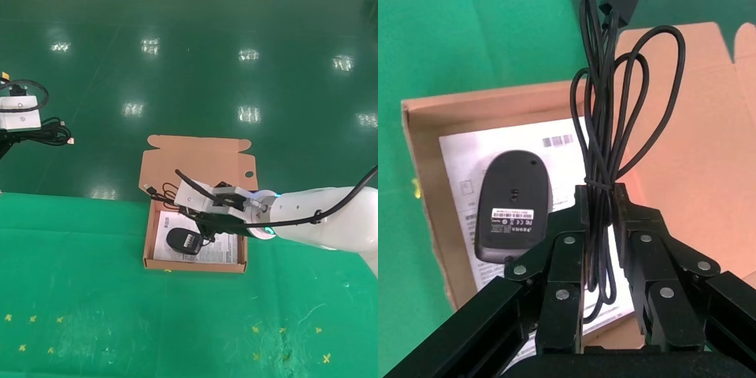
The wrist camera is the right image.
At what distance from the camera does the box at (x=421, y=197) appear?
approx. 28.1 cm
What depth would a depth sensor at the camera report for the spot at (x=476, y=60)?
approx. 33.6 cm
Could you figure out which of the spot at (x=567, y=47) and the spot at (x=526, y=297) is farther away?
the spot at (x=567, y=47)
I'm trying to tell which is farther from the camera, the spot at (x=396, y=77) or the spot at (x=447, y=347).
the spot at (x=396, y=77)
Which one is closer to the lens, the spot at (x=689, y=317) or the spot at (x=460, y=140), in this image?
the spot at (x=689, y=317)
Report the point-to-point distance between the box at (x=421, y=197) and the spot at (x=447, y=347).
approx. 22.8 cm
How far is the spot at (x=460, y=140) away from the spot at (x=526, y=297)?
approx. 23.6 cm
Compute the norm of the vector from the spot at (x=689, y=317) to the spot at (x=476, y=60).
approx. 32.1 cm
